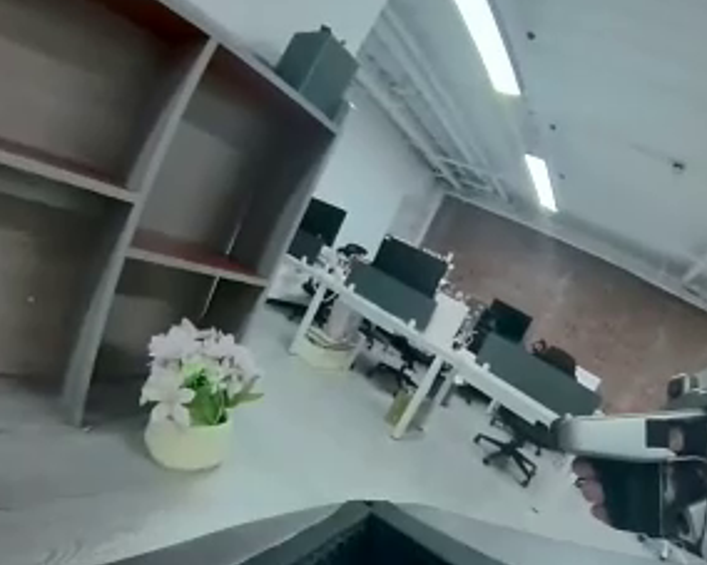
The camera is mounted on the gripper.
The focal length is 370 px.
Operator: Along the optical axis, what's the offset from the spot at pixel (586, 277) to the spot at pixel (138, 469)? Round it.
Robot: -3.8 m
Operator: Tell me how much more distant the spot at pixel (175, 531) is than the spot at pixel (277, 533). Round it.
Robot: 0.3 m
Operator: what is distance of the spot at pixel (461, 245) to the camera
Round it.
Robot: 5.3 m
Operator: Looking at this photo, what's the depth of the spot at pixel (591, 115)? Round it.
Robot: 2.5 m
